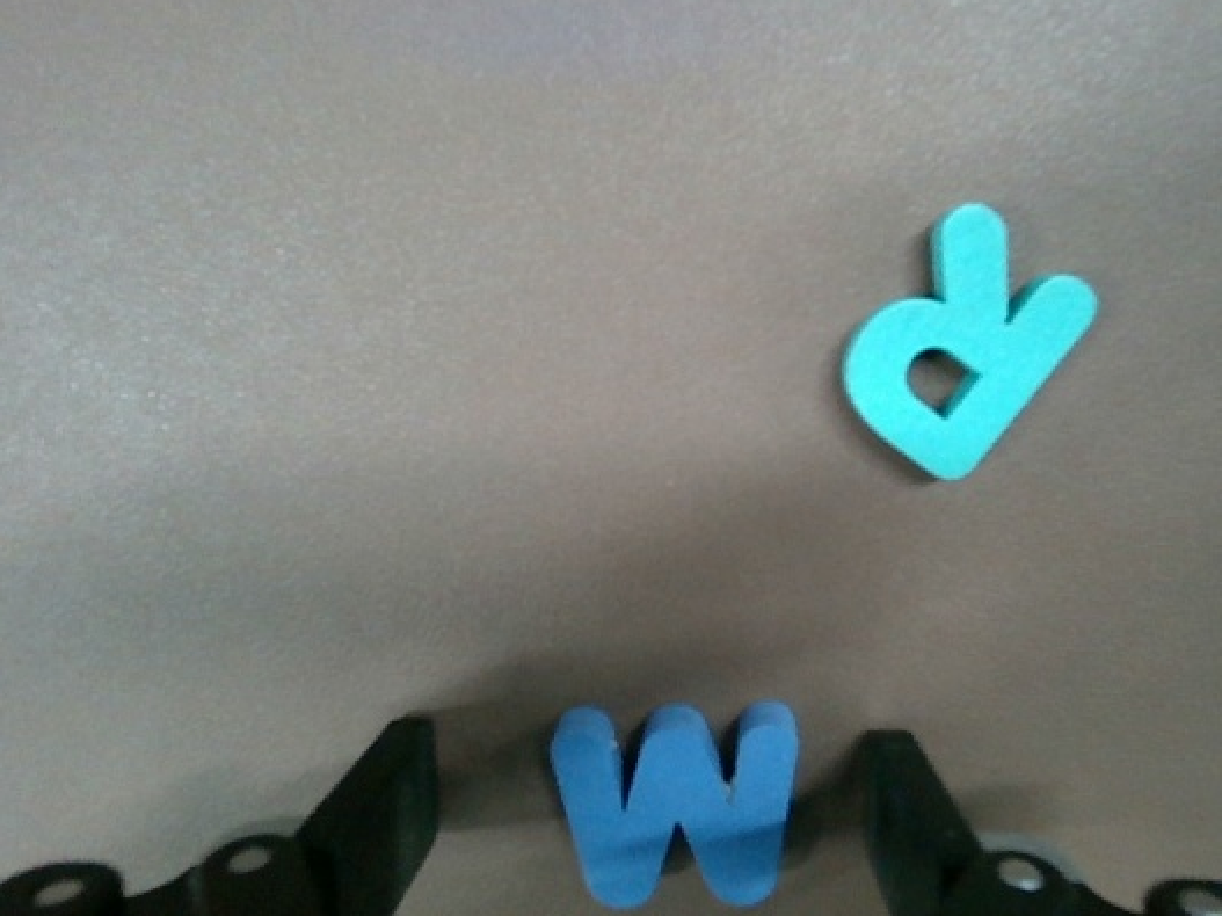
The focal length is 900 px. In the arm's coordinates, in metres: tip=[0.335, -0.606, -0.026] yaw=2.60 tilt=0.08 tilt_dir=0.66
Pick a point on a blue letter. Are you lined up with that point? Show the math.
Blue letter: at (731, 822)
Going straight down, the gripper lands at: (653, 783)
Error right in the picture ~ 0.015 m
Error up in the picture ~ 0.007 m, ignoring height (the point only appears below the landing spot because of the viewpoint)
Picture right, in the arm's axes = (cos(yaw), sin(yaw)) = (cos(2.60), sin(2.60)) = (-0.857, 0.516)
Picture up, in the arm's axes = (-sin(yaw), cos(yaw)) = (-0.516, -0.857)
Move = error right * picture right + error up * picture up = 0.015 * (-0.857, 0.516) + 0.007 * (-0.516, -0.857) = (-0.016, 0.002) m
New position = tip + move = (0.335, -0.606) + (-0.016, 0.002) = (0.319, -0.604) m
Distance to move = sqrt((-0.016)**2 + 0.002**2) = 0.016 m
Lined up (within 0.02 m)? 0.016 < 0.02, so yes
